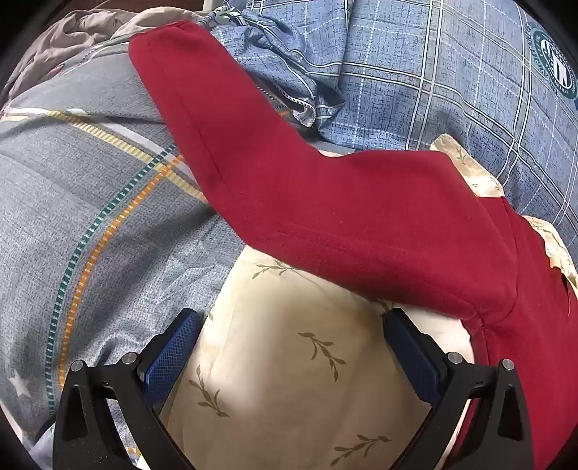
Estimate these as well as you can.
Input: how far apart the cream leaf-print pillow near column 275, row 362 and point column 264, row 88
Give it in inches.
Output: Around 9.6 inches, point to point.
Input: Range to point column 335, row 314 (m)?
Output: Its depth is about 0.102 metres.
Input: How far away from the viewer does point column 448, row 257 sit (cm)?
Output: That's 10.2 centimetres.
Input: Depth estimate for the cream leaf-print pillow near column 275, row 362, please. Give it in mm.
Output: Looks like 87 millimetres.
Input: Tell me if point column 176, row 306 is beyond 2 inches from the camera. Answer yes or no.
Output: yes
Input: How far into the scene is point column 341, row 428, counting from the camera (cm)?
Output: Roughly 6.8 centimetres from the viewpoint.
